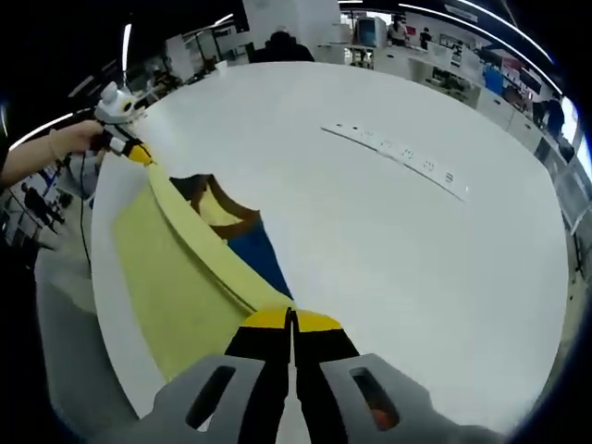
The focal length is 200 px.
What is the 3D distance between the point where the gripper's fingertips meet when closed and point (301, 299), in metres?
0.06

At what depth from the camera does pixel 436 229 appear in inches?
7.76

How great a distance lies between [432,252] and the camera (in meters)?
0.18

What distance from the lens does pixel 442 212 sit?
0.21 meters

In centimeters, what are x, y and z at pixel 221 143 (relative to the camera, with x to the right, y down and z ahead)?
(-15.2, -17.0, 37.8)

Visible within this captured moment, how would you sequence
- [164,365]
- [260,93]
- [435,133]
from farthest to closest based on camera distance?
[260,93], [435,133], [164,365]

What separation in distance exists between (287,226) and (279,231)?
1.1 cm

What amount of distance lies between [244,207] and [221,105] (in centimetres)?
49.5

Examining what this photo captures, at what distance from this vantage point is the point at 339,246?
8.28 inches

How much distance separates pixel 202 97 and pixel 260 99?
1.345ft

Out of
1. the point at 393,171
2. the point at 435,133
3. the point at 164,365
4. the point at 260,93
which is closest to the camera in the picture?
the point at 164,365

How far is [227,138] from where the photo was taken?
388 mm

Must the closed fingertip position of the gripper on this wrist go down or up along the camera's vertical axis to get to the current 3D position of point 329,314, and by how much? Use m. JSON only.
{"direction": "down", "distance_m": 0.033}

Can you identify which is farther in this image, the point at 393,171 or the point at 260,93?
the point at 260,93

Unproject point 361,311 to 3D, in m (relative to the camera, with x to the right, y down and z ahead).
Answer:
(0.066, 0.085, 0.167)

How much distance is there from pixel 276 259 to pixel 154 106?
158.0 cm

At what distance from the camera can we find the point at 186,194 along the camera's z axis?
290 millimetres

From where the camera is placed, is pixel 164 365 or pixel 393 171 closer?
pixel 164 365

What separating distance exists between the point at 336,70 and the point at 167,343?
962 mm

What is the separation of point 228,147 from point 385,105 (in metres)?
0.39

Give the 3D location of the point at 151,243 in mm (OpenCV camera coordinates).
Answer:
(-212, 31, 238)

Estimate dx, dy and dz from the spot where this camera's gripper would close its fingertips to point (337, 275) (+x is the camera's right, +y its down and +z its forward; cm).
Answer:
(3.4, -0.2, 6.5)

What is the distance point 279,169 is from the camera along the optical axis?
296mm

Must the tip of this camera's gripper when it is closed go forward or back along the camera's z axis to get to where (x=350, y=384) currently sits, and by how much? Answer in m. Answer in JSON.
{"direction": "back", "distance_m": 0.083}

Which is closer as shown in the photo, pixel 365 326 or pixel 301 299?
pixel 365 326

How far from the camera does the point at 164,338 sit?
16.4cm

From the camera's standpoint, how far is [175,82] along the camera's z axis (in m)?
3.55
